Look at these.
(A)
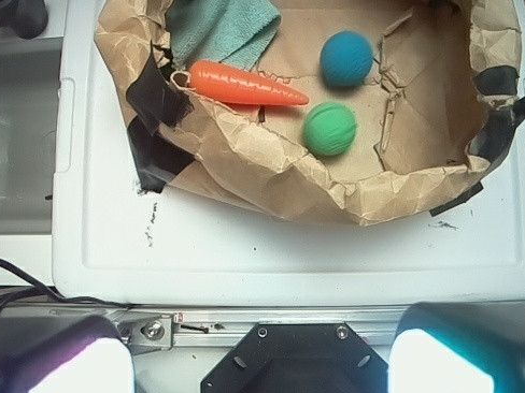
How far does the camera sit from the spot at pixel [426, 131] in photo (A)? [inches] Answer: 11.8 inches
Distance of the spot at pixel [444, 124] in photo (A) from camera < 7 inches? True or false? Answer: False
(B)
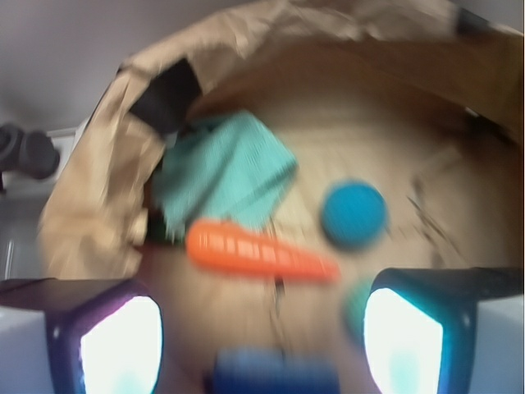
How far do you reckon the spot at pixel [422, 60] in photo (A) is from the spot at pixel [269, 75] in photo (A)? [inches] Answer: 5.2 inches
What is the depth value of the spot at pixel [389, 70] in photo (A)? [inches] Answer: 12.1 inches
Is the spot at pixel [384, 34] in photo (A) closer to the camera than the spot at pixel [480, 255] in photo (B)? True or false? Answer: False
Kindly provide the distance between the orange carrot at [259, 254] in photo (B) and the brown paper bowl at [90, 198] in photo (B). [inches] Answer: 3.9 inches
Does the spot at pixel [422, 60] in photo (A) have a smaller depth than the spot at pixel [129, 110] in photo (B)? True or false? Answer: False
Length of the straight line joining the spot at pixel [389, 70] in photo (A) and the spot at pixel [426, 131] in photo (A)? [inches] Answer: 2.4 inches
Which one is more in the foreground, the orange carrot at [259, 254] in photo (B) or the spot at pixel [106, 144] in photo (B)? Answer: The spot at pixel [106, 144] in photo (B)
